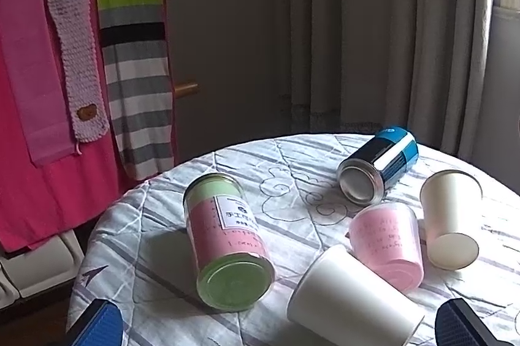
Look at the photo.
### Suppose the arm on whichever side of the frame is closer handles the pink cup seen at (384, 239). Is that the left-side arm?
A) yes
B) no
B) no

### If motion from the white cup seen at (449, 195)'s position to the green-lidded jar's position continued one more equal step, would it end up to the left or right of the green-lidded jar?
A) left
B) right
A) left

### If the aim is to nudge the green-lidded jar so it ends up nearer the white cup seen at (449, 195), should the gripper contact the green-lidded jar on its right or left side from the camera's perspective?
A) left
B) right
A) left

